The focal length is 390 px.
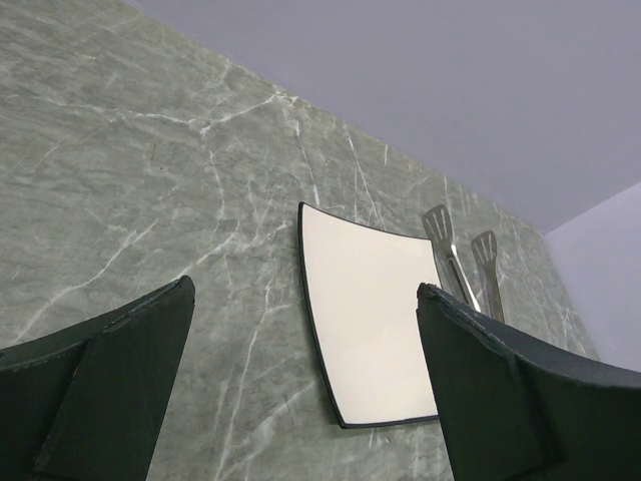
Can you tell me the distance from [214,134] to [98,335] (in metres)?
0.359

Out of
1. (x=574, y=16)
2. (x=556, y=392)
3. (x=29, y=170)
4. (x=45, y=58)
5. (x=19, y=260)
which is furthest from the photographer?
(x=574, y=16)

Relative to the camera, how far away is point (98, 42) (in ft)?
1.263

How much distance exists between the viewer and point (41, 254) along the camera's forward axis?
25.7 centimetres

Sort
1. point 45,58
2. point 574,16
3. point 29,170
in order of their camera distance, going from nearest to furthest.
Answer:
1. point 29,170
2. point 45,58
3. point 574,16

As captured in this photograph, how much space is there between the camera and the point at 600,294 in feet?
2.632

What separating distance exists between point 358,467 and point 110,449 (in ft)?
0.884

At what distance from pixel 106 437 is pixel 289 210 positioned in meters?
0.344

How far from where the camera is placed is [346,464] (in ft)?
1.013

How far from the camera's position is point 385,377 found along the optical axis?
1.181 feet

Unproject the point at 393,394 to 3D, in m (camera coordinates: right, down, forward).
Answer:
(0.067, 0.137, 0.354)

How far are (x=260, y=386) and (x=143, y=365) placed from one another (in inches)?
8.11

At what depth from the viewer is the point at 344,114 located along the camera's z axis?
0.602 meters

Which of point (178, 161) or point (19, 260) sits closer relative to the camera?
point (19, 260)

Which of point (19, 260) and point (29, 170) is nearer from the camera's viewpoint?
point (19, 260)

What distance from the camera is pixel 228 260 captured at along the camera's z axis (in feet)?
1.128

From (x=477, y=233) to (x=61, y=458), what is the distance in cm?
69.1

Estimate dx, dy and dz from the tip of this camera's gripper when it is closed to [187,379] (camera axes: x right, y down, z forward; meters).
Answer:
(-0.085, 0.077, 0.122)

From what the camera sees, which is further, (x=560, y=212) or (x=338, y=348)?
(x=560, y=212)

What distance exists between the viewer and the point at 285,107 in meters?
0.526

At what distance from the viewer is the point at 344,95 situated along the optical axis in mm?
577

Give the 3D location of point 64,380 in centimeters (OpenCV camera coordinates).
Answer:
(-5.0, 2.7, 7.6)

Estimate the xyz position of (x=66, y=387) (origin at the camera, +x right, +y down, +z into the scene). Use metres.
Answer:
(-0.050, 0.028, 0.076)

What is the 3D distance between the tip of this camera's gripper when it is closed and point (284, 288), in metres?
0.218

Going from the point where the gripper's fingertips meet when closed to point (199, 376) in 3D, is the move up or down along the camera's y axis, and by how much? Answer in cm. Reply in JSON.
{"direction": "down", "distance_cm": 7.7}

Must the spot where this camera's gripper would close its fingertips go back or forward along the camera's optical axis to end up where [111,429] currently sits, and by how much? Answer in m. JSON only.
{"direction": "back", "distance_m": 0.057}

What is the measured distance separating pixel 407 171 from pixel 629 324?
0.539 m
